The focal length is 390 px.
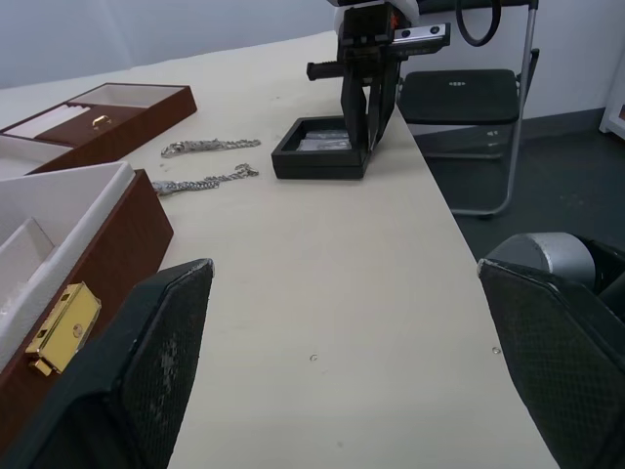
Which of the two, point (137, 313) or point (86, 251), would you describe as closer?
point (137, 313)

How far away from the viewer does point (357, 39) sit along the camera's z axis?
26.2 centimetres

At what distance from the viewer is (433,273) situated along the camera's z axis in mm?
193

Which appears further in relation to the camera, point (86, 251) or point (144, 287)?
point (86, 251)

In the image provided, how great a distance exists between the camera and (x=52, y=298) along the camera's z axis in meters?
0.151

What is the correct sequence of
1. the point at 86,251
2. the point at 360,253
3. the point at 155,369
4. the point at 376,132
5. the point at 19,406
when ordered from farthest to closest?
the point at 376,132 > the point at 360,253 > the point at 86,251 > the point at 19,406 > the point at 155,369

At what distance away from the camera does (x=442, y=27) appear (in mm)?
250

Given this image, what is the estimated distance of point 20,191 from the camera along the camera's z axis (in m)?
0.230

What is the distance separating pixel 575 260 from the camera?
32.9 centimetres

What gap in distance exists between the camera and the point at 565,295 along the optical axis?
0.070 m

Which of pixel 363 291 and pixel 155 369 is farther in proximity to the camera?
pixel 363 291

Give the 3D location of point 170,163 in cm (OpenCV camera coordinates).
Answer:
(-12.7, -6.3, 34.4)

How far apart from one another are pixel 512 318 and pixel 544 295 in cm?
1.4

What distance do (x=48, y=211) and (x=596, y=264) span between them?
42.1 cm

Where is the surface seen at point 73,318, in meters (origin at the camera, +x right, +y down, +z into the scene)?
(-0.094, 0.033, 0.150)

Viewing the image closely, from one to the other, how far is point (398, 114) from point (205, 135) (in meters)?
0.188

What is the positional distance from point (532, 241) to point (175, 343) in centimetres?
36.3

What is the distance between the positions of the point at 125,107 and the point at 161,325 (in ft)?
1.310

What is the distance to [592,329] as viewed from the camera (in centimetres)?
6.2

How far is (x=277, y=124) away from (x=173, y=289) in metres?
0.320

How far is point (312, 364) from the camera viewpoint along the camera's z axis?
16.3 cm

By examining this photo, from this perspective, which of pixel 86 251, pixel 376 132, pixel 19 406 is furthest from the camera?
pixel 376 132

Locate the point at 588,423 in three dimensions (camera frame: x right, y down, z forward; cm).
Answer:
(4.5, 3.1, 6.2)
